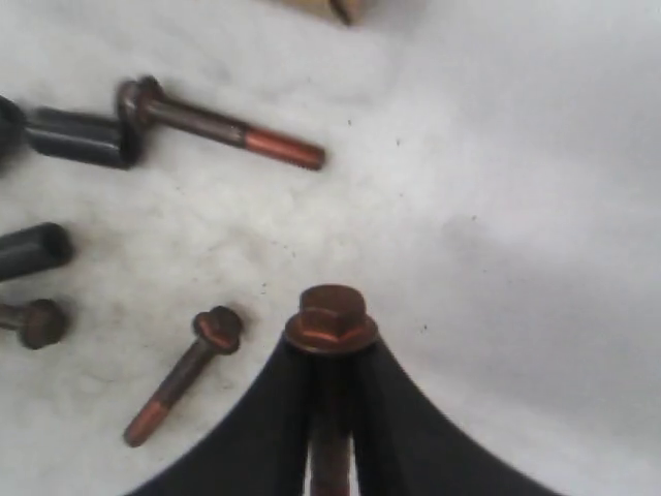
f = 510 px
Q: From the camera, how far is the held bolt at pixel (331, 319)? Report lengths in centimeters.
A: 10.0 centimeters
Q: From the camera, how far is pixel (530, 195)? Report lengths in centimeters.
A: 17.6 centimeters
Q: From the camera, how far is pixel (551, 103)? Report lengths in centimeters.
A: 16.7 centimeters
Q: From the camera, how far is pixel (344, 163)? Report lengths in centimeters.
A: 18.4 centimeters
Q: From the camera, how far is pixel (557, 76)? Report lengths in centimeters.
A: 16.5 centimeters
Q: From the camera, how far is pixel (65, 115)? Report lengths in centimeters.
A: 18.2 centimeters
